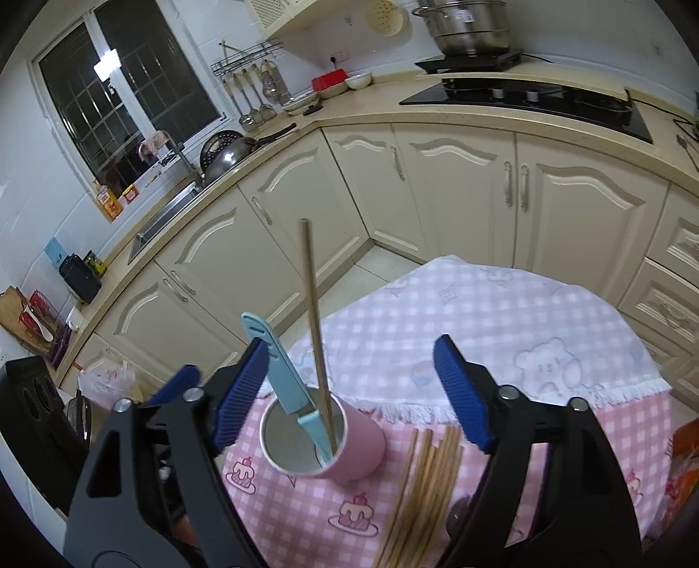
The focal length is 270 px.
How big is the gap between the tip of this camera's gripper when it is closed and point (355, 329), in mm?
231

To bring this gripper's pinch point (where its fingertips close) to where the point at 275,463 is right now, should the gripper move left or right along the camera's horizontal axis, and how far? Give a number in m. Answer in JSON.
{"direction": "left", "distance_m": 0.061}

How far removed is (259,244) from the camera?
107.7 centimetres

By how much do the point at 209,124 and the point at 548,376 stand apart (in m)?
1.752

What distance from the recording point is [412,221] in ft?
3.581

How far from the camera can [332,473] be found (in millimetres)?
164

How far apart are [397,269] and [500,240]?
65.7 centimetres

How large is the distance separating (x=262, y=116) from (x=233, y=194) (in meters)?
0.743

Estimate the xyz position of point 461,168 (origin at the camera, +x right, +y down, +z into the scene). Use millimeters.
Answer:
(316, -291, 697)

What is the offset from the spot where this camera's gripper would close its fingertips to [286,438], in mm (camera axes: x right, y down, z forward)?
(-59, 113, 72)

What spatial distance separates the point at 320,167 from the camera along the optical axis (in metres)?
1.126

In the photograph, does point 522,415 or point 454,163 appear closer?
point 522,415

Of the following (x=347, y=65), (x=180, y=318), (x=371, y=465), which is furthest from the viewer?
(x=347, y=65)

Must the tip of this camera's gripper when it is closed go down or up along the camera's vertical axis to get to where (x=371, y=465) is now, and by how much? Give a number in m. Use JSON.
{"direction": "down", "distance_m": 0.153}

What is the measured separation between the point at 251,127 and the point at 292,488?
5.303ft

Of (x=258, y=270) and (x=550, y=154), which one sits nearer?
(x=550, y=154)

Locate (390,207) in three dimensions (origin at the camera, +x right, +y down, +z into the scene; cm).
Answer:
(16.4, -26.5, 112.7)

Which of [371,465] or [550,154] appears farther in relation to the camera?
[550,154]

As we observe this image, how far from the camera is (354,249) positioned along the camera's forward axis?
1.447 metres

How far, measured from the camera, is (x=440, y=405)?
0.802 feet

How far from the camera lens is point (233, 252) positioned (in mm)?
1016

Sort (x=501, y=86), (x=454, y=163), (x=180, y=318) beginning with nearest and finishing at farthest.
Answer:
(x=501, y=86)
(x=454, y=163)
(x=180, y=318)

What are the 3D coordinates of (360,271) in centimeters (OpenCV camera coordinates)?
(4.4, 1.2, 145.4)

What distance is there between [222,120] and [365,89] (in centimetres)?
83.8

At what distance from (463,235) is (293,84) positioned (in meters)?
1.372

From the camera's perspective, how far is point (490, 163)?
607 millimetres

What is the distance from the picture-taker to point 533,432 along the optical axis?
0.052 meters
